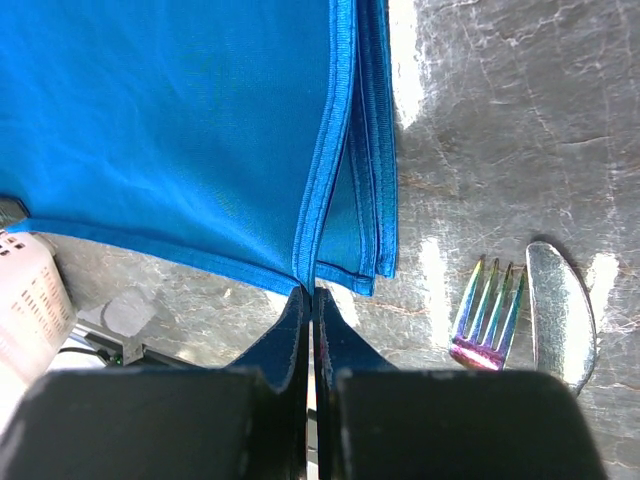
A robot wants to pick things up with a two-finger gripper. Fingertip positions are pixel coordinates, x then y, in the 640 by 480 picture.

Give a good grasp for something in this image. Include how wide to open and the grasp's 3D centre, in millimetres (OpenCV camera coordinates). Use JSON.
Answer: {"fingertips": [[421, 321], [551, 349]], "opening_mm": 56, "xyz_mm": [75, 43, 179]}

